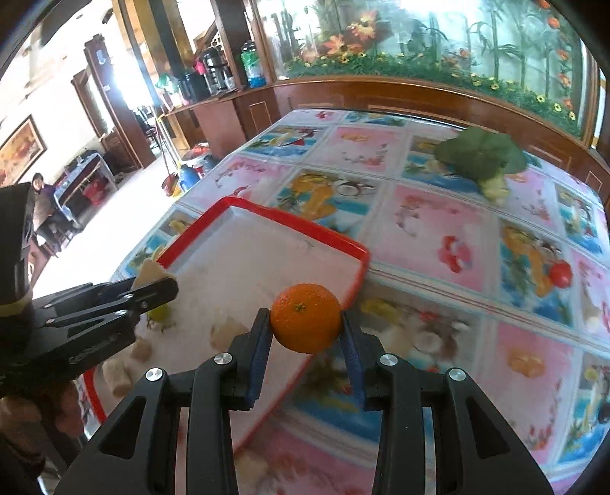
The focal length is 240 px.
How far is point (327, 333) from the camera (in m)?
0.104
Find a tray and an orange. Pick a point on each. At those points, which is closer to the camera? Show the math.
Tray: pixel (248, 251), depth ≈ 24.7 cm
Orange: pixel (305, 313), depth ≈ 10.4 cm
Compare the depths: 10.4 < 24.7
Closer: orange
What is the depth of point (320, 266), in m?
0.218
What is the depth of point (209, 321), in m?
0.202
